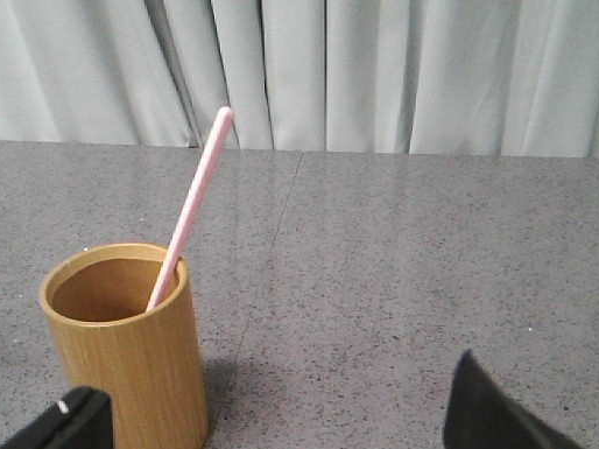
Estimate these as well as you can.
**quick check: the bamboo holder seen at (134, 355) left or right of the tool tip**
left

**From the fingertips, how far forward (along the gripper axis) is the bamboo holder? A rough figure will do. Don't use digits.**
seventeen centimetres

